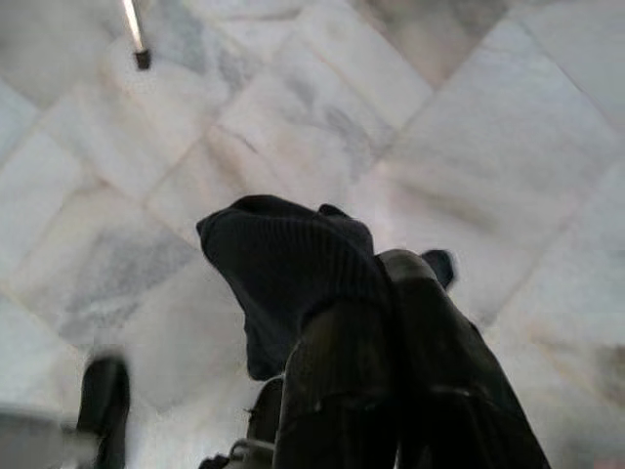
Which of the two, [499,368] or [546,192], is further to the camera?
[546,192]

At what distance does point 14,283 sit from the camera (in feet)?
2.15

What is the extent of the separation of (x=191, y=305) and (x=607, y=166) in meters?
0.75

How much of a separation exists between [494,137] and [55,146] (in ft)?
2.54

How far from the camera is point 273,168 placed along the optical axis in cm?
68.3

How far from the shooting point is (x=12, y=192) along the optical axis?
67.8 cm

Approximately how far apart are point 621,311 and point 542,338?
0.14 meters

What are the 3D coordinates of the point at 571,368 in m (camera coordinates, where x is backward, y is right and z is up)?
(-0.636, 0.420, -0.230)

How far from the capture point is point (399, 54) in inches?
28.17

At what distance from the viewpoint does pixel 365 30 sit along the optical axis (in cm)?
72.4

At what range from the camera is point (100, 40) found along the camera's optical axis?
0.72 metres

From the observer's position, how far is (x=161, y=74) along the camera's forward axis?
2.324 feet

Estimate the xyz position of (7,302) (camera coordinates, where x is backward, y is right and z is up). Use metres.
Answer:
(-0.653, -0.514, -0.125)

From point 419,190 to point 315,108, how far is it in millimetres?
231

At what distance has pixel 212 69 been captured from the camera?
27.96 inches

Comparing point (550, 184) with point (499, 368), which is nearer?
point (499, 368)

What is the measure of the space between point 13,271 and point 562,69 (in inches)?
40.44

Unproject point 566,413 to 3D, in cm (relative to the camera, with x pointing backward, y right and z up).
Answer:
(-62.7, 40.5, -29.8)

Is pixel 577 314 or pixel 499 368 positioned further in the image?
pixel 577 314

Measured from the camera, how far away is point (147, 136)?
69.1 cm

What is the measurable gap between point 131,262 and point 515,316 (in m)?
0.65
